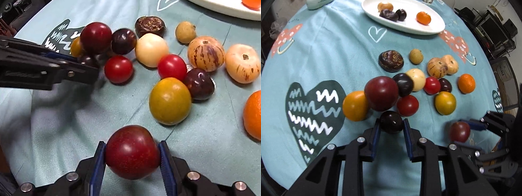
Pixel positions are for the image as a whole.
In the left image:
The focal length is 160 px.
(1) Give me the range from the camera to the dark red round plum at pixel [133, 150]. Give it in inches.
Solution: 3.9
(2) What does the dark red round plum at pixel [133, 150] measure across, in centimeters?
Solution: 3.6
